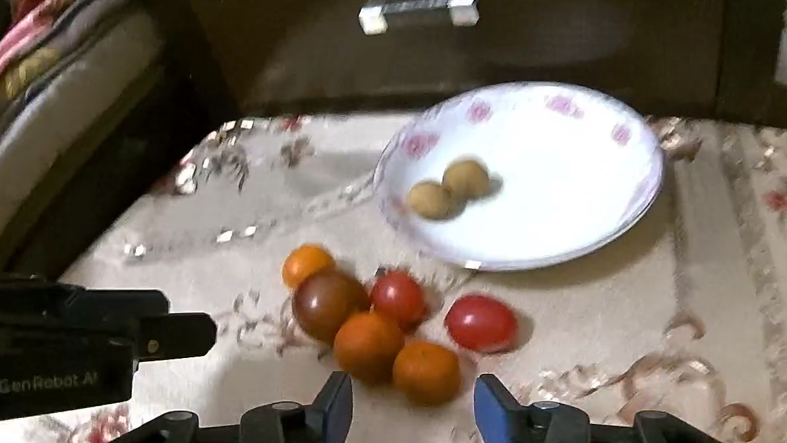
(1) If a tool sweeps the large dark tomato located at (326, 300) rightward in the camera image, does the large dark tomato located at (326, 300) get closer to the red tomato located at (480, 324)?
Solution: Yes
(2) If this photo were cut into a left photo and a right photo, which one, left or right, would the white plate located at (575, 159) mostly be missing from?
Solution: Left
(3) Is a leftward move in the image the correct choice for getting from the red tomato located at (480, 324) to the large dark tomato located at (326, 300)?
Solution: Yes
